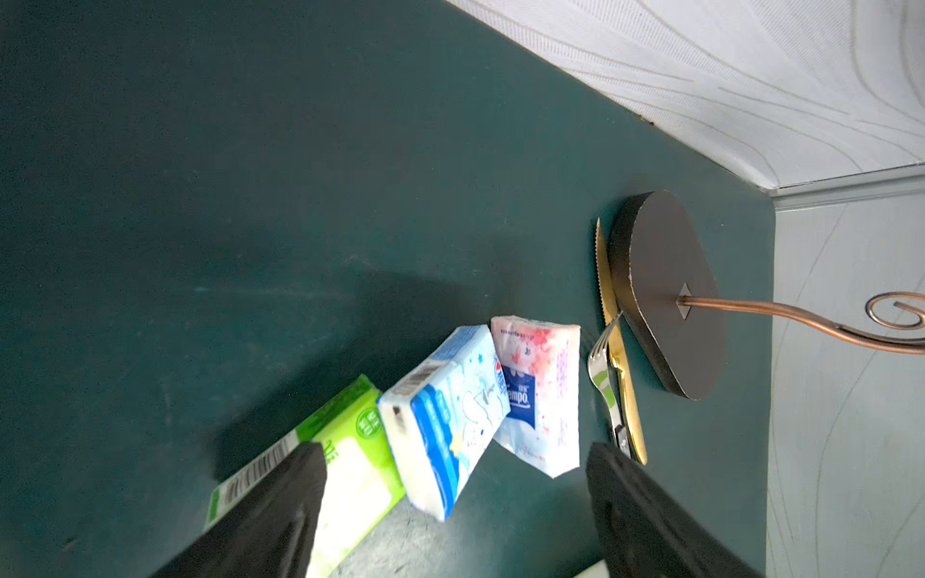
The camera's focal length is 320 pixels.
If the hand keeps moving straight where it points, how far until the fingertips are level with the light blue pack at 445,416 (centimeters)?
4
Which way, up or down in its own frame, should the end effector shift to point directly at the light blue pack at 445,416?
down
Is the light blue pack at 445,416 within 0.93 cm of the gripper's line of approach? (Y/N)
N.
